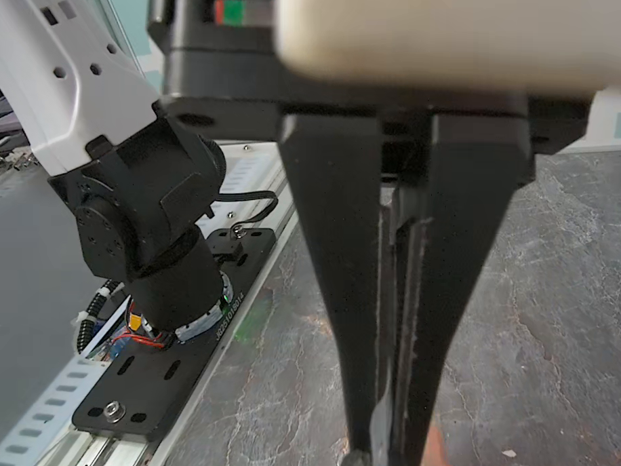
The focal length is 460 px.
Weighing point (438, 197) against point (476, 462) for camera distance, the nearer is point (438, 197).
As the crow flies, point (99, 159) to point (96, 213) is 30 mm.
A straight line from point (156, 258) to point (438, 197) would be 273 mm long.
From the look of it, point (99, 159) is 272 mm from the camera.
The distance from the camera to point (156, 258) is 330 mm.
The camera sees point (78, 429) at a depth of 327 mm.
Depth-wise, of point (96, 213) and point (450, 158), the nearer is point (450, 158).
The estimated distance from point (78, 429) to point (476, 462) is 256 mm.
